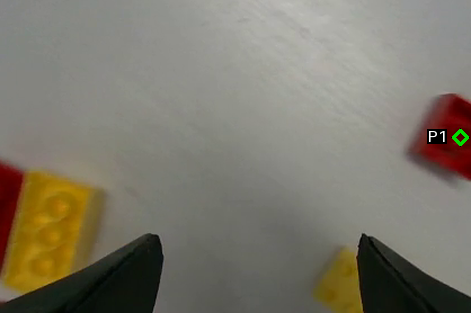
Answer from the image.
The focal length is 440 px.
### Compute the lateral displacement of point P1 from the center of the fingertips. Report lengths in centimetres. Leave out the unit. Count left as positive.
-9.3

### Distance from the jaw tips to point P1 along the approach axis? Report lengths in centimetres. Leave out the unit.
7.4

